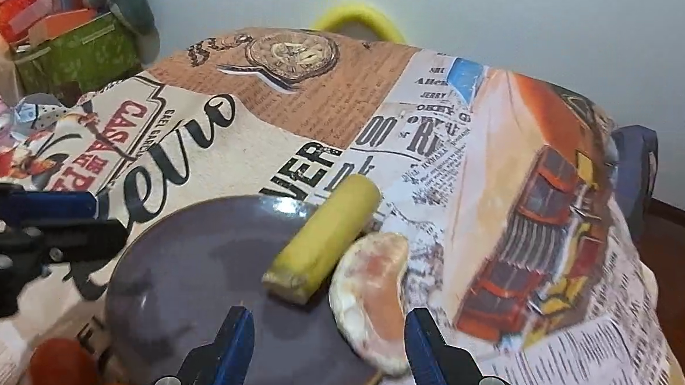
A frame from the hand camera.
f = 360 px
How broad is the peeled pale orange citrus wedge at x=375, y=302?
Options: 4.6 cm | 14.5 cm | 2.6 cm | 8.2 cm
4.6 cm
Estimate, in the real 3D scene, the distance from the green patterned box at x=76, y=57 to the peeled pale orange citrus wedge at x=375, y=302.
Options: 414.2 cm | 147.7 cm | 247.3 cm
147.7 cm
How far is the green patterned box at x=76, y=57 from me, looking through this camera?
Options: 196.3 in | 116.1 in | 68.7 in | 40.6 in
40.6 in
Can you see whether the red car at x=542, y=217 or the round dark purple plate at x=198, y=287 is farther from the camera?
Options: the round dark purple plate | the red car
the red car
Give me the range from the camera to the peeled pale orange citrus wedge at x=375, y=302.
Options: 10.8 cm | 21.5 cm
21.5 cm
